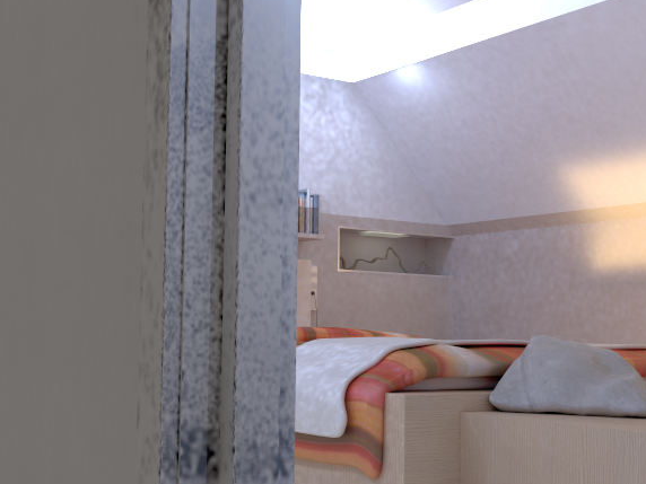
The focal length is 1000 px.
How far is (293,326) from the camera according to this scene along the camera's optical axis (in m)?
1.35

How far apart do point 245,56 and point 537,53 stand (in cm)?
457

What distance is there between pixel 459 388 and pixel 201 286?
2.01 meters

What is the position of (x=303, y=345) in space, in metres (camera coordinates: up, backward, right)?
(-0.36, -3.45, -0.07)

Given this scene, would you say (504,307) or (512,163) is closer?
(512,163)

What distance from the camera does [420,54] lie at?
6193mm

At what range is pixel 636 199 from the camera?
5922 millimetres

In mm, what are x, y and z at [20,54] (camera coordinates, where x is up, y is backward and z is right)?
(438, -2289, -703)

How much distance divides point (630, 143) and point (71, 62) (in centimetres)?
425

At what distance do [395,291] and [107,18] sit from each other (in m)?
5.10

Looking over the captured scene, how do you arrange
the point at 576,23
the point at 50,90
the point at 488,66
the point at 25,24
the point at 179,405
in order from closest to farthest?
the point at 179,405 → the point at 50,90 → the point at 25,24 → the point at 576,23 → the point at 488,66

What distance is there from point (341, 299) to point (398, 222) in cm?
72

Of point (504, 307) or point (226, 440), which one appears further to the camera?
point (504, 307)

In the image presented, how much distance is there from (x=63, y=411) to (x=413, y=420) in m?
1.22

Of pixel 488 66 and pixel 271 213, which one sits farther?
pixel 488 66

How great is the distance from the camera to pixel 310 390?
10.2 feet

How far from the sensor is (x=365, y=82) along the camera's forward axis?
6.68 meters

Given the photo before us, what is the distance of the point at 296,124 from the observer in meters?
1.38

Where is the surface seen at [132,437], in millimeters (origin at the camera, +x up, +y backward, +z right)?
(-337, -1698, -327)

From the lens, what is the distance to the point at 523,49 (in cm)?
568

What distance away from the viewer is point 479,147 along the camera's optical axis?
21.1 feet

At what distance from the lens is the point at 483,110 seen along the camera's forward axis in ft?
20.3

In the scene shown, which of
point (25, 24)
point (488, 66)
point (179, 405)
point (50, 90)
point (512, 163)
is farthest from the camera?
point (512, 163)
